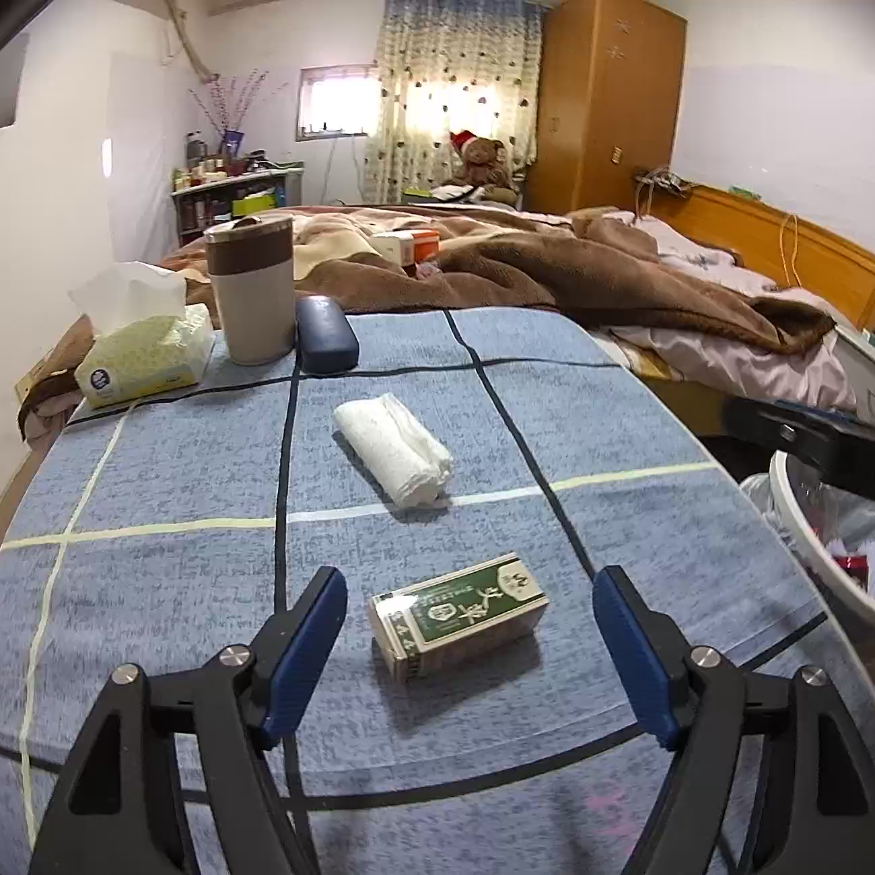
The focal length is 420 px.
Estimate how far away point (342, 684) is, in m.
0.16
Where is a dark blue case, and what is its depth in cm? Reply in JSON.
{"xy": [326, 332], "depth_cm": 35.4}
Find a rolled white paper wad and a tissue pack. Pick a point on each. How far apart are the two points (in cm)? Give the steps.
Rolled white paper wad: at (396, 447), depth ≈ 24.3 cm
Tissue pack: at (145, 356), depth ≈ 27.7 cm
Offset across the image ≈ 26.0 cm
Depth offset = 27.7 − 24.3 = 3.4 cm
Straight-line distance = √(offset across the image² + depth offset²) = √(26.0² + 3.4²) = 26.2 cm
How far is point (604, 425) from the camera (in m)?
0.32
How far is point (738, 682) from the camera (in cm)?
6.2
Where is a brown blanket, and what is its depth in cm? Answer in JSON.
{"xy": [609, 283], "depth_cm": 68.2}
